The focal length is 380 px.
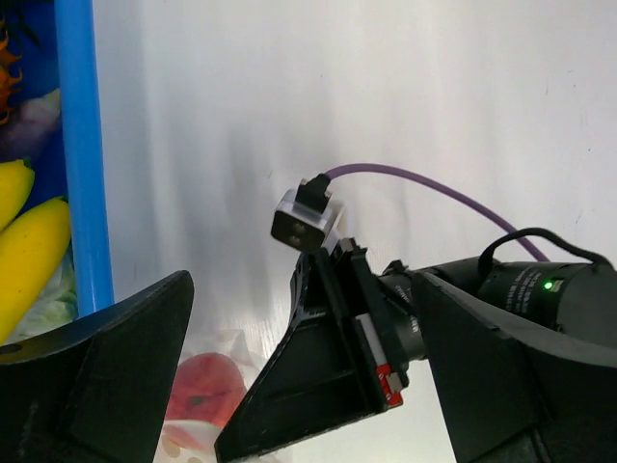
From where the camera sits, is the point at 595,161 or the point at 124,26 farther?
the point at 595,161

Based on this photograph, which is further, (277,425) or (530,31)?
(530,31)

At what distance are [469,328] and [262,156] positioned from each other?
0.30 meters

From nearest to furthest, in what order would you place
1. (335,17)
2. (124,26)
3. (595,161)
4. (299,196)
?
(299,196) → (124,26) → (335,17) → (595,161)

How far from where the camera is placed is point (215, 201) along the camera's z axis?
350mm

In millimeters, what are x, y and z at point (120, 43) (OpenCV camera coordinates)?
(-163, -165, 320)

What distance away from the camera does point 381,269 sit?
417 millimetres

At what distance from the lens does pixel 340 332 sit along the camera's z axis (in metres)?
0.21

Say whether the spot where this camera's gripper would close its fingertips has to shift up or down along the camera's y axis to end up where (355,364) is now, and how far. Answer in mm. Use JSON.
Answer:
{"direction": "down", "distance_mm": 50}

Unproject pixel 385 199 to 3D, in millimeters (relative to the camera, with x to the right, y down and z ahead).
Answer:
(84, -40, 419)

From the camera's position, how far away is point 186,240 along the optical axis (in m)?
0.34

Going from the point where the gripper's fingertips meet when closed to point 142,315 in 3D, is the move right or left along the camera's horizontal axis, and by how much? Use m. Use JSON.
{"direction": "left", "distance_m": 0.045}

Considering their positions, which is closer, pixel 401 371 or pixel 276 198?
pixel 401 371

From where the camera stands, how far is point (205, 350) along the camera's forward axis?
34.7 cm

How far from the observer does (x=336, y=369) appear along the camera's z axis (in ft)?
0.68

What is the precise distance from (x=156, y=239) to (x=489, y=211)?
394 mm

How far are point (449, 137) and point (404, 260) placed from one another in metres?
0.16

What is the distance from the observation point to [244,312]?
14.21 inches

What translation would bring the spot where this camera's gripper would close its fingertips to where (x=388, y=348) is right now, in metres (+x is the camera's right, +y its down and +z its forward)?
(0.043, 0.041, 0.050)

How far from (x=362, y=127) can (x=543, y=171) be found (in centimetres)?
28.7

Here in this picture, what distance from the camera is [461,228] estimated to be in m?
0.46

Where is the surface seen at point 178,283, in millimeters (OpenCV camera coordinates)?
(-47, 17, 135)

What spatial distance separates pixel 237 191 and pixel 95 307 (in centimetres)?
17.8

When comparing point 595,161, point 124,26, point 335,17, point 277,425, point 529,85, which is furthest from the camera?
point 595,161

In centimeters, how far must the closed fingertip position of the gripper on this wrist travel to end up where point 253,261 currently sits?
22.1

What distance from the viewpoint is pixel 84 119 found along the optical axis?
0.20 m

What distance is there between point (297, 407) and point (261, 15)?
352mm
